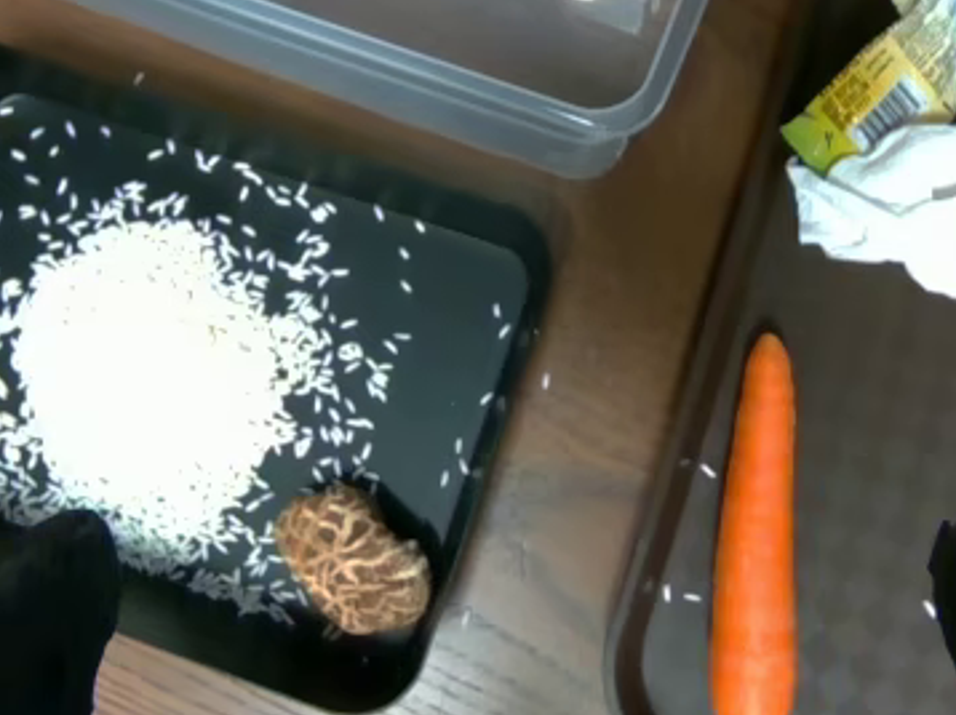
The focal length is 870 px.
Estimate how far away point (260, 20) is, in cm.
28.3
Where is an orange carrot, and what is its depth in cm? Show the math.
Pixel: (754, 641)
Edges: (719, 532), (791, 532)
Span in pixels = 791 - 719 = 72 px
Actual span: about 2.6 cm
Depth = focal length * actual span / span in pixels = 870 * 2.6 / 72 = 31.4 cm
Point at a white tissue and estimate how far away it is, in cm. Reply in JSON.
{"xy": [914, 206], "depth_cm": 32.6}
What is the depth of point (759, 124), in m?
0.367
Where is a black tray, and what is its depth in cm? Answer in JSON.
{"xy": [476, 241], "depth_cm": 36.0}
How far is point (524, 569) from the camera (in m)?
0.335
